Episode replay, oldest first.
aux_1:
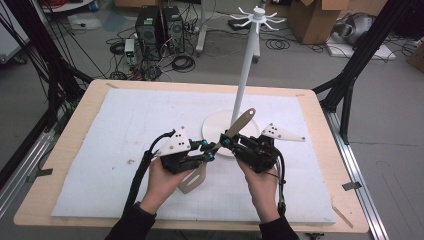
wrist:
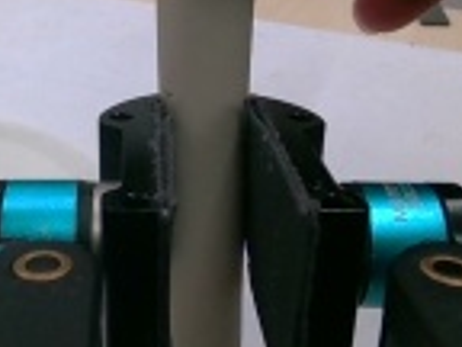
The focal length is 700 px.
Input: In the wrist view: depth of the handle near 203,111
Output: Approx. 9.4cm
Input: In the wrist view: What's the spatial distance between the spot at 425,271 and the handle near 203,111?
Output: Approx. 3.5cm
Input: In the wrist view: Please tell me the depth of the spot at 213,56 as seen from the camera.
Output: Approx. 9.4cm
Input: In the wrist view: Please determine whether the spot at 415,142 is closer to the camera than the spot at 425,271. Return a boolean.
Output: False
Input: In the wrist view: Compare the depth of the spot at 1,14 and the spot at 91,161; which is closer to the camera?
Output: The spot at 91,161
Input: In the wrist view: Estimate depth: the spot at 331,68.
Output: Approx. 43.8cm
